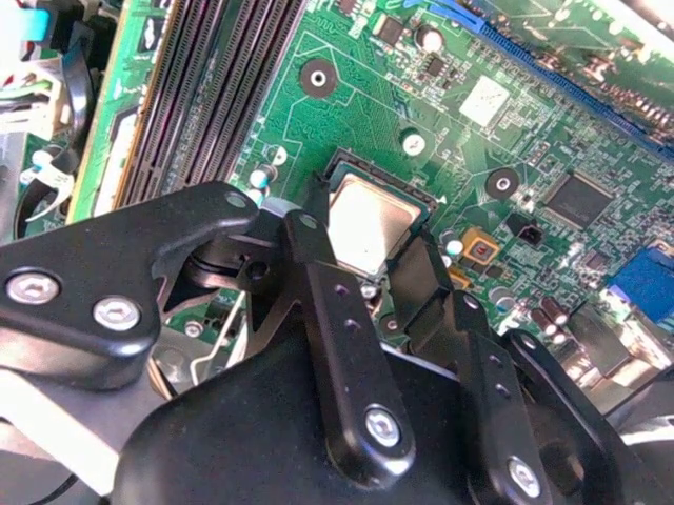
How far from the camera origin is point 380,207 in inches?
5.90

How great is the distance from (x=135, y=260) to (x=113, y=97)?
0.055 m

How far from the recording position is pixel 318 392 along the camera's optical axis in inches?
2.76

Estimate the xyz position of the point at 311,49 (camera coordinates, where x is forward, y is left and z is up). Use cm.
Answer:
(12.9, 0.8, 6.3)

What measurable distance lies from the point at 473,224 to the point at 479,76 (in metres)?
0.054

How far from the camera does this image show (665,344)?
157mm

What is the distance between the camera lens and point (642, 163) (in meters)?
0.147

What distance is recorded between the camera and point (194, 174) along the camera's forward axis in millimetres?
146

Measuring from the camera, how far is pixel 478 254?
6.23 inches

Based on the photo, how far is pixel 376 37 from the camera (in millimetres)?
128

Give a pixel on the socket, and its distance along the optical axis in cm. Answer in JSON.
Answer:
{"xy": [384, 178], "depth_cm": 14.9}

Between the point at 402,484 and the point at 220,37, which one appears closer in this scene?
the point at 402,484

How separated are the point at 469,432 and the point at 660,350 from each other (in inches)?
5.10

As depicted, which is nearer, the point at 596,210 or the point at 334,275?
the point at 334,275

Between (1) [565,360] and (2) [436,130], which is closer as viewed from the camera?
(2) [436,130]

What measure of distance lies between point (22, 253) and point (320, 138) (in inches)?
3.86

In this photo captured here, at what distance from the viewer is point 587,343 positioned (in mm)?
168

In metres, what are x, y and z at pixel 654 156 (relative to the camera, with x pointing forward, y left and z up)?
(0.146, -0.113, 0.033)
